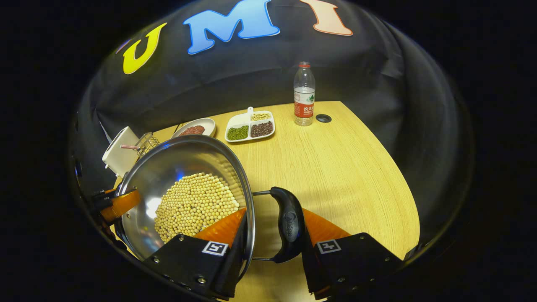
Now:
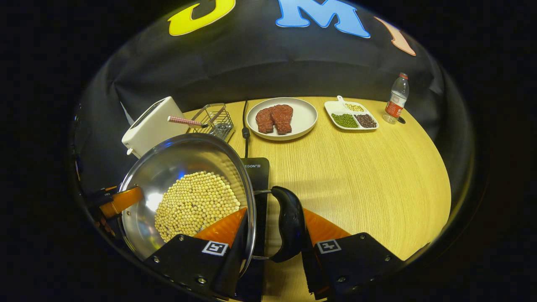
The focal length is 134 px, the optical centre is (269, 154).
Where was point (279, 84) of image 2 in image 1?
[199, 106]
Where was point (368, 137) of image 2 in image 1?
[257, 146]
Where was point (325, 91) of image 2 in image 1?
[237, 105]
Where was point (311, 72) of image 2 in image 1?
[221, 91]
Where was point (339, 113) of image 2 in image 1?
[238, 126]
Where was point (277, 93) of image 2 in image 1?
[201, 114]
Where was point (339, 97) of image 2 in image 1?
[249, 108]
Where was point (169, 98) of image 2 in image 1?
[127, 127]
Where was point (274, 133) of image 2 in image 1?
hidden
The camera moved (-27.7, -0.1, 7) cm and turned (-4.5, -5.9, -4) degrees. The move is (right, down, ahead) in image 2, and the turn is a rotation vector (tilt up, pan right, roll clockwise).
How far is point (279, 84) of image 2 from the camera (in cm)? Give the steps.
In image 1: (199, 106)
Lens distortion: too large to triangulate
Depth by eye ≈ 44.6 cm
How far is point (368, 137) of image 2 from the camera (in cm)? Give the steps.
In image 1: (257, 146)
Lens distortion: too large to triangulate
Depth by eye ≈ 30.4 cm
